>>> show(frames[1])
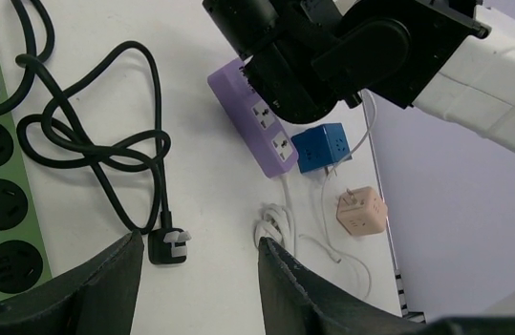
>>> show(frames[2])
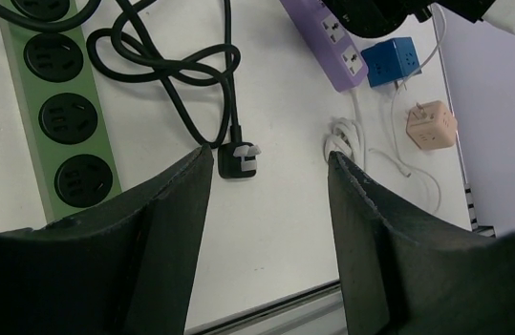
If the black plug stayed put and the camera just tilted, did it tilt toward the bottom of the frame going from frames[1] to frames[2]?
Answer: Yes
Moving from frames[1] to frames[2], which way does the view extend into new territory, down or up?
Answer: Down
